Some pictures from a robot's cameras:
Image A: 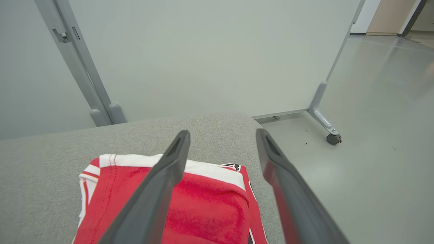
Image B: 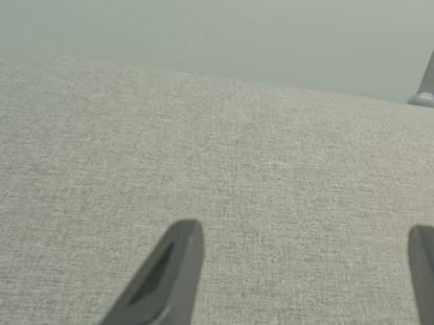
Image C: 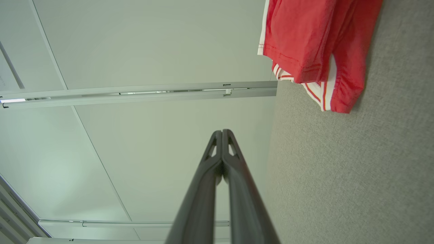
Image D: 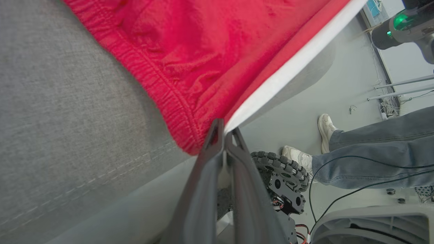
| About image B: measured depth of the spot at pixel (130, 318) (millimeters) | 80 |
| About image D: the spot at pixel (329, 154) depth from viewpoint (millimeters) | 683 |
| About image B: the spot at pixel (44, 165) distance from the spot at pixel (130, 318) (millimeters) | 197 |
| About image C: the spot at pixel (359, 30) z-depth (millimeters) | 112 |
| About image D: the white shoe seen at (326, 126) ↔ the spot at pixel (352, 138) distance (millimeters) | 170 |
